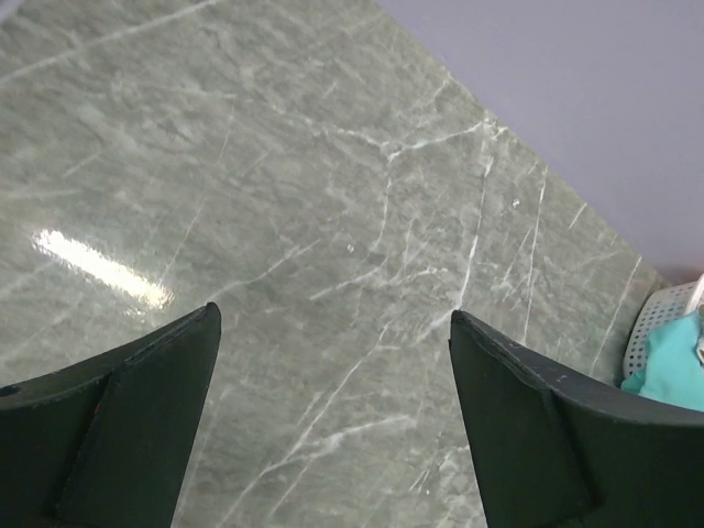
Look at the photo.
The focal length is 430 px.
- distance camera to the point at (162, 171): 0.351 m.
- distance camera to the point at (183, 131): 0.364 m.
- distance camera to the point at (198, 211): 0.360 m.
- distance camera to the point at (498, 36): 0.470 m.
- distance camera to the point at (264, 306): 0.376 m.
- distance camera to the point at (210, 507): 0.333 m.
